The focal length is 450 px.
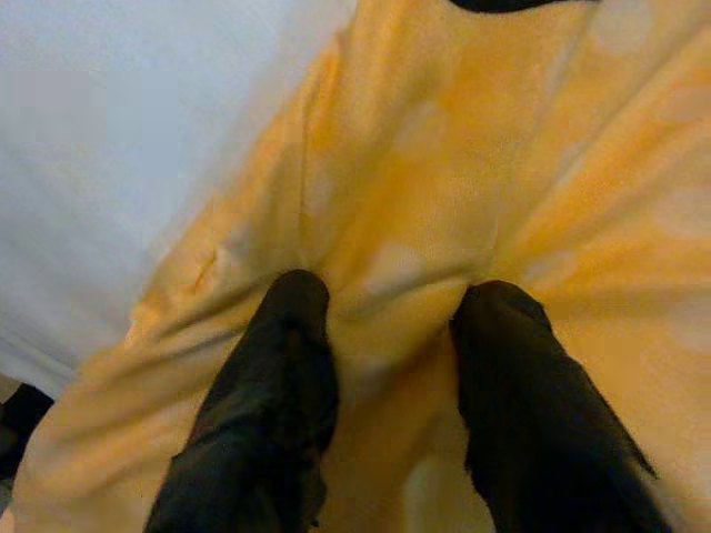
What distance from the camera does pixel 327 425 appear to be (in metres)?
0.083

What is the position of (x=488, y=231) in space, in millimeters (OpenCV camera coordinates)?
(25, -6, 85)

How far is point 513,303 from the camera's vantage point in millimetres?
83

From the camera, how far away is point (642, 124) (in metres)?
0.084

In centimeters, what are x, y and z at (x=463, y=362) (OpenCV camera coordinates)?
(2.0, 1.8, 8.3)

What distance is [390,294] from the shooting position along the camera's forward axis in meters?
0.086

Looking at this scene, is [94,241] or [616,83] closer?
[616,83]

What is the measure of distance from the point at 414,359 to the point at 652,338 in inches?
1.84

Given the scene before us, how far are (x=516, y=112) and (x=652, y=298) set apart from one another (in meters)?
0.046

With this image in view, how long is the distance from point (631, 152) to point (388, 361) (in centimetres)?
6.1

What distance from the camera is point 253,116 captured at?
0.307 feet

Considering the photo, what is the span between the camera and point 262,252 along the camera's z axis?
0.094 meters

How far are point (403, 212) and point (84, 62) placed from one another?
74 mm

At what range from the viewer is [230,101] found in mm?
94

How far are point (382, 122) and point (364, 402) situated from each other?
5.4 cm

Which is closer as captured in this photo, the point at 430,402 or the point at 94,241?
the point at 430,402

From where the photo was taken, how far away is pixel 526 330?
0.075 metres

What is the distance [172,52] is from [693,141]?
10.4 centimetres

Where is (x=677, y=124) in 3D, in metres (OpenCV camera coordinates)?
(0.060, -0.026, 0.084)

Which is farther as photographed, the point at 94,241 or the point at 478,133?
the point at 94,241

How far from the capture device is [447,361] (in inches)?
3.53
